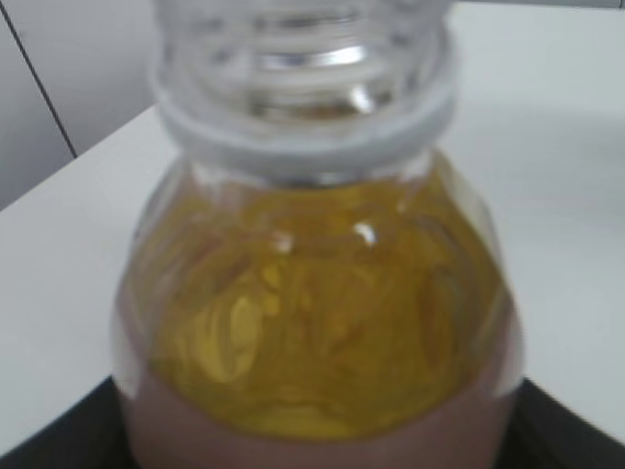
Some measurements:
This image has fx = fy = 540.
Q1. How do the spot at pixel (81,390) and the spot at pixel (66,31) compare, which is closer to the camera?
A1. the spot at pixel (81,390)

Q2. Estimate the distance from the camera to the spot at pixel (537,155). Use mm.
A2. around 413 mm

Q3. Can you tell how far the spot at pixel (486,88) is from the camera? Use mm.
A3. around 497 mm

